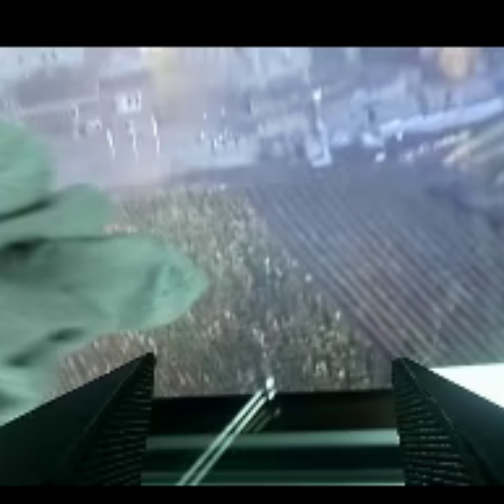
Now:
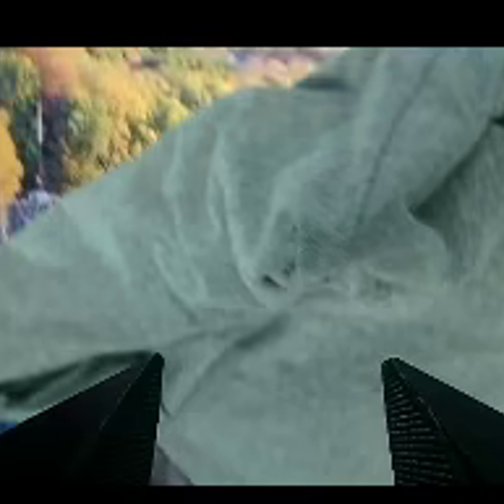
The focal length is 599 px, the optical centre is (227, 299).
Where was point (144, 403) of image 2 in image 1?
on the gripper
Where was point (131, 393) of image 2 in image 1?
on the gripper
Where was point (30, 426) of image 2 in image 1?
on the gripper
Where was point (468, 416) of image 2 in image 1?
on the gripper
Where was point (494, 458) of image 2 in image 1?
on the gripper
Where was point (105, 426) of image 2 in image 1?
on the gripper
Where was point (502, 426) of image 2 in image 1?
on the gripper
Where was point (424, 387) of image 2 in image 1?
on the gripper
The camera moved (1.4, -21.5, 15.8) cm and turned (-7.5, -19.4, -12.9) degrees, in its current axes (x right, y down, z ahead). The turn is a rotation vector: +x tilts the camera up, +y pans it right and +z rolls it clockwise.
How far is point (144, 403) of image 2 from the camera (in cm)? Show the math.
Same point in image 1: it moves with the camera, so can't triangulate
Depth ≈ 15.2 cm
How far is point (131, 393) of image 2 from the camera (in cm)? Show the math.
Same point in image 1: it moves with the camera, so can't triangulate
Depth ≈ 14.6 cm
